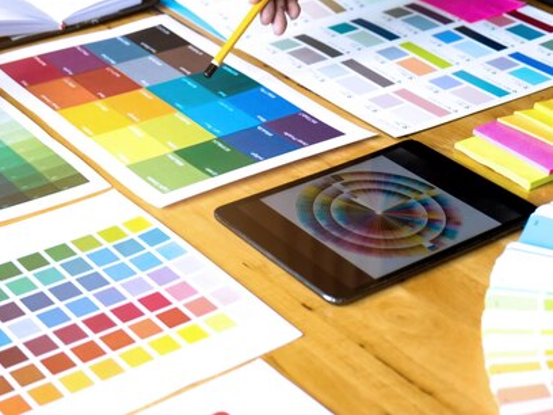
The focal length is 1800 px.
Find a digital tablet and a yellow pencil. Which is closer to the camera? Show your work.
Digital tablet: at (374, 219), depth ≈ 133.7 cm
Yellow pencil: at (258, 6), depth ≈ 155.9 cm
Compare the depths: 133.7 < 155.9
Closer to the camera: digital tablet
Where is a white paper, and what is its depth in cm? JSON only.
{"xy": [115, 160], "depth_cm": 141.5}
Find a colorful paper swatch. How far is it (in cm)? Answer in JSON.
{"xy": [166, 109], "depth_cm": 149.5}
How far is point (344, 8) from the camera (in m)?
1.685
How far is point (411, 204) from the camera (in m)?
1.356
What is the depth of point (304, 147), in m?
1.442
